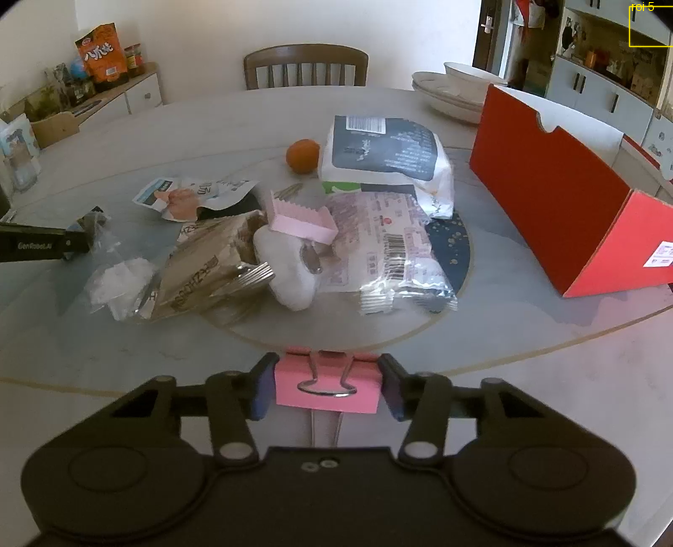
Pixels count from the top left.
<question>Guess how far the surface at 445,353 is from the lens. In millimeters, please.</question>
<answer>Roughly 177 mm</answer>
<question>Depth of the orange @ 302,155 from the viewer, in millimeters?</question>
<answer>Roughly 284 mm</answer>
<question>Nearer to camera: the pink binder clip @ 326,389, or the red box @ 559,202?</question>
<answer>The pink binder clip</answer>
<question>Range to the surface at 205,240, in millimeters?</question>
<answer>Roughly 188 mm</answer>
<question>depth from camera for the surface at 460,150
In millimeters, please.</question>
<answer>Roughly 359 mm</answer>
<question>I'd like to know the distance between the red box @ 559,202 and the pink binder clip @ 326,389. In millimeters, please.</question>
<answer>Roughly 226 mm</answer>
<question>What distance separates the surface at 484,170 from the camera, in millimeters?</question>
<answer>Roughly 301 mm</answer>
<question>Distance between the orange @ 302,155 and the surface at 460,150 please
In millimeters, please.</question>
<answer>Roughly 219 mm</answer>
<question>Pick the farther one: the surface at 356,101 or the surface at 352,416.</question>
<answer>The surface at 356,101</answer>
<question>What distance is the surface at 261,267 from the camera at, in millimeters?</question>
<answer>Roughly 173 mm</answer>
